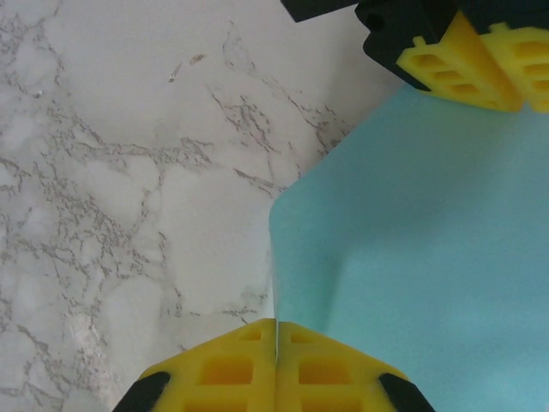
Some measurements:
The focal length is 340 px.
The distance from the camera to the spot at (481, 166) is 10.0 cm.
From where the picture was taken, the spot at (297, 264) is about 9.8 cm away.
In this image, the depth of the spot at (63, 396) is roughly 10.4 cm.
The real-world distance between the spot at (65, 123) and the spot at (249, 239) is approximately 9.9 cm.
